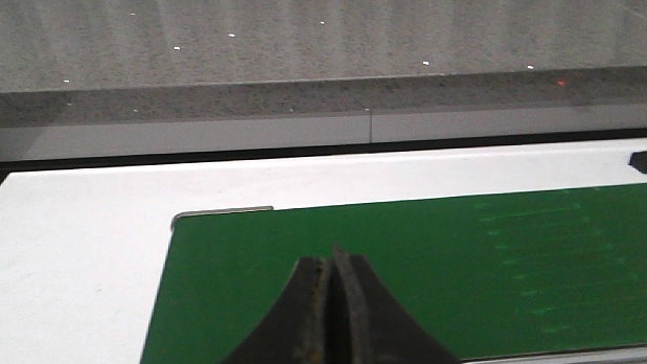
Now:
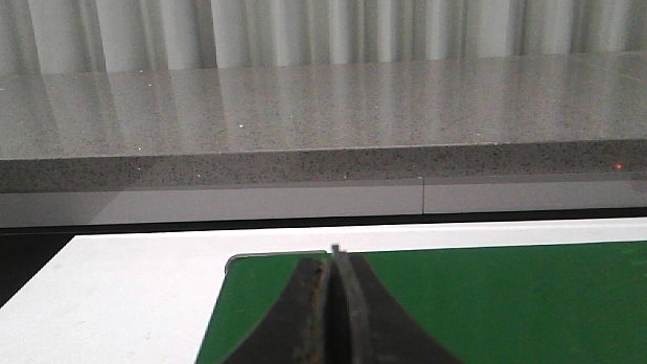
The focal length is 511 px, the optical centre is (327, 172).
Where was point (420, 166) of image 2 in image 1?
[367, 98]
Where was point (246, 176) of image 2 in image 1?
[187, 109]
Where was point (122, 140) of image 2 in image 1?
[46, 68]
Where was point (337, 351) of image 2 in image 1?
on the gripper
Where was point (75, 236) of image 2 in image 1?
[10, 174]
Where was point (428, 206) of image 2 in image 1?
[375, 135]
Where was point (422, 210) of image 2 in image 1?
[370, 139]
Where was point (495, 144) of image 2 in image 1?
[442, 75]
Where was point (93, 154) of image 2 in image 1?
[15, 88]
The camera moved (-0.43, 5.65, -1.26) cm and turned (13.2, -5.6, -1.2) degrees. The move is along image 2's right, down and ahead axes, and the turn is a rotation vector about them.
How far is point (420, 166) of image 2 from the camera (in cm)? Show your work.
Same point in image 1: (367, 98)
Lens distortion: small
Corrected for the turn = (367, 98) rotated by (-13.2, 5.6, 1.2) degrees = (418, 218)
Shift in y = 218 − 166 = 52 px
Pixels from centre = 218 − 172 = 46 px
Depth = (focal length × move down − pixels from centre × move ahead) ÷ shift = (511 × 5.65 − 46 × (-1.26)) ÷ 52 = (2887.15 − (-57.96)) ÷ 52 = 2945.11 ÷ 52 = 56.6 cm
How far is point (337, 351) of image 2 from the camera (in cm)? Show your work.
Same point in image 1: it moves with the camera, so can't triangulate
Depth ≈ 10.8 cm
